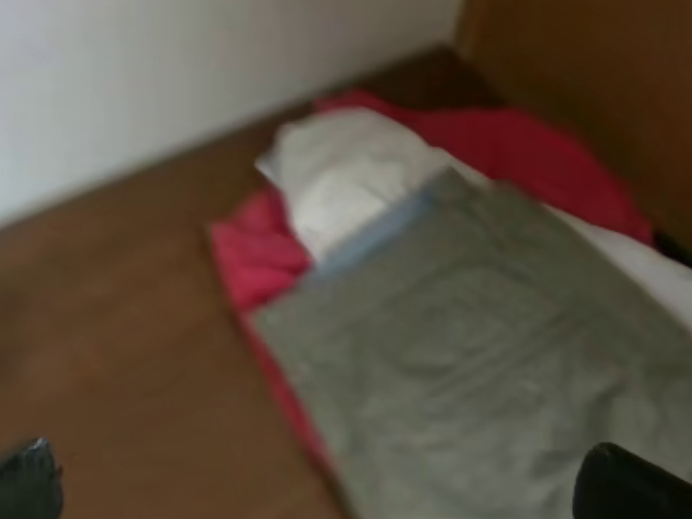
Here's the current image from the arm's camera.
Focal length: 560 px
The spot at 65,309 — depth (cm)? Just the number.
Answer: 37.7
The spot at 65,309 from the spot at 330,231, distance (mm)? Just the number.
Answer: 196
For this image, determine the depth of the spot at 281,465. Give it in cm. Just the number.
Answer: 34.4
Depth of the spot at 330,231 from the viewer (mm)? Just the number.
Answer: 410
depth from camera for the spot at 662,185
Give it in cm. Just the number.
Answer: 47.3
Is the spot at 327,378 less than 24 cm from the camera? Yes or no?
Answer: No.
